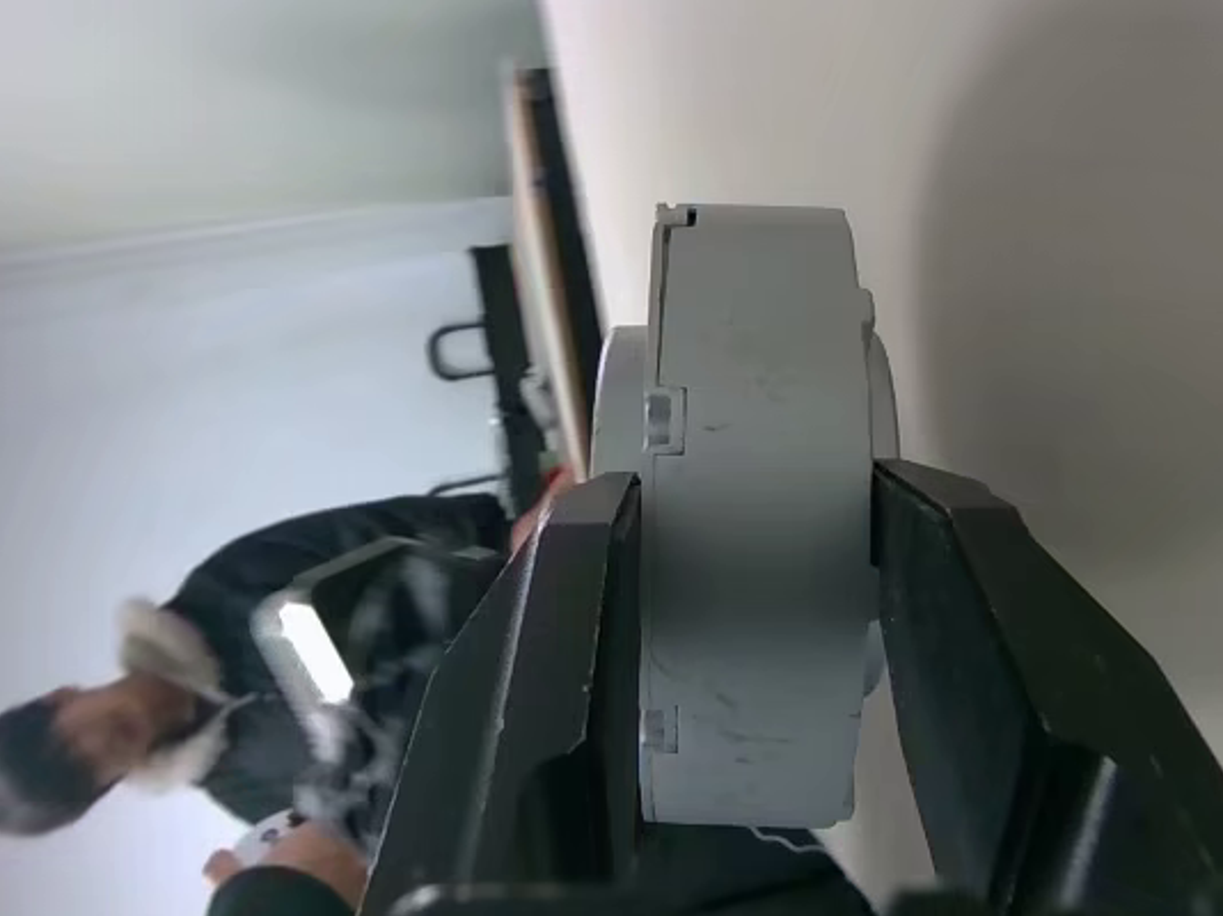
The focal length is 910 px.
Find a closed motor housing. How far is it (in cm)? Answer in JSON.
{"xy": [752, 516], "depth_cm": 9.3}
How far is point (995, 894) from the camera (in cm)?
6.7
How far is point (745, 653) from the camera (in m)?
0.098
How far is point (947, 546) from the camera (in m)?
0.076
